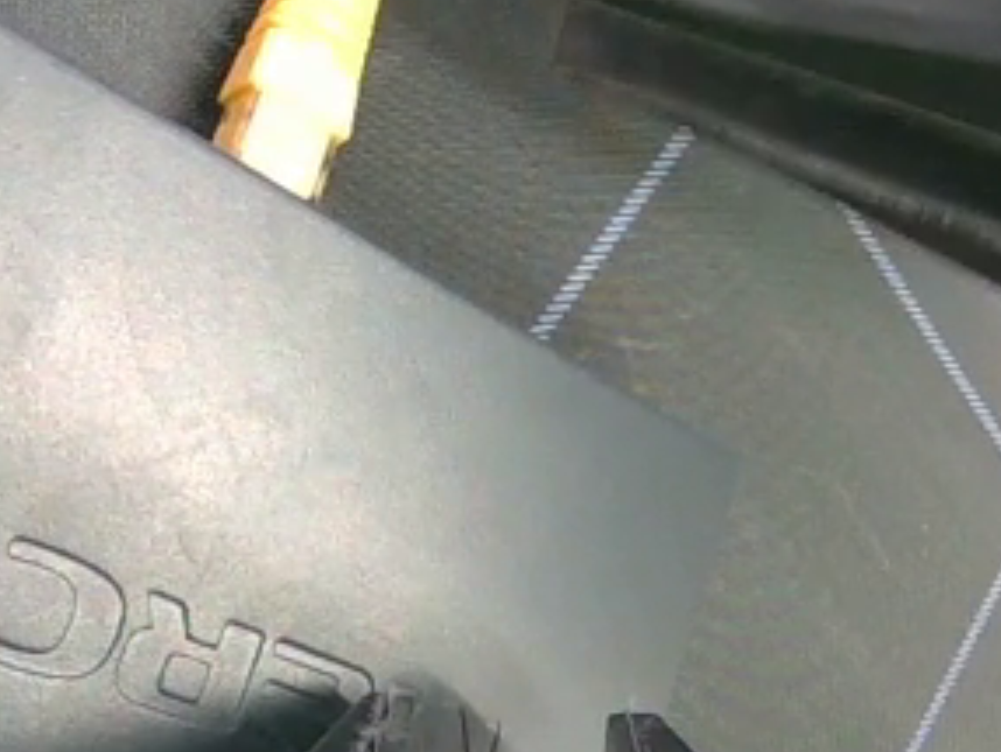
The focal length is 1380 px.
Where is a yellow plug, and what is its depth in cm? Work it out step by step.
Location: (299, 68)
Endpoints: (250, 36), (354, 87)
Span in the image = √((354 - 250)² + (87 - 36)²) = 116 px
True span ≈ 1.3 cm
Depth = focal length · true span / span in the image = 1380 · 1.3 / 116 = 15.5 cm
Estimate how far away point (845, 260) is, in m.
0.233
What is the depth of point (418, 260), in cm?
18.3
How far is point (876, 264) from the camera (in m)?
0.238
